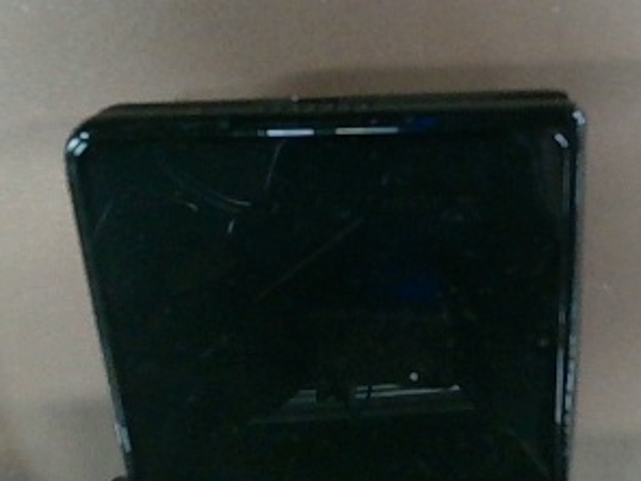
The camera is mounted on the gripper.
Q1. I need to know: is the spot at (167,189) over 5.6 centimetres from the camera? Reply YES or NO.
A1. YES

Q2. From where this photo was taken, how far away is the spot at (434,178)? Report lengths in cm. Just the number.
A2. 11.2

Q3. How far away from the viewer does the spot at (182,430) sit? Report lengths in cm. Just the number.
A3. 13.0

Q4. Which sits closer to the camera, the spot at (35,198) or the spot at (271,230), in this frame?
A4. spot at (271,230)

